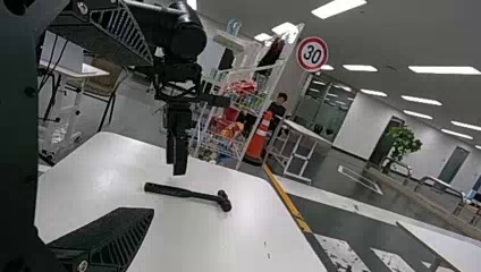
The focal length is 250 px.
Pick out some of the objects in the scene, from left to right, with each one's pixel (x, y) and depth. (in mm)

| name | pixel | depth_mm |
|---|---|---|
| white table | [50, 145] | 1861 |
| brown chair | [104, 88] | 2560 |
| white table | [109, 172] | 558 |
| black hammer | [221, 198] | 612 |
| orange traffic cone | [252, 155] | 3644 |
| round speed limit sign | [312, 54] | 3228 |
| white table | [462, 254] | 1029 |

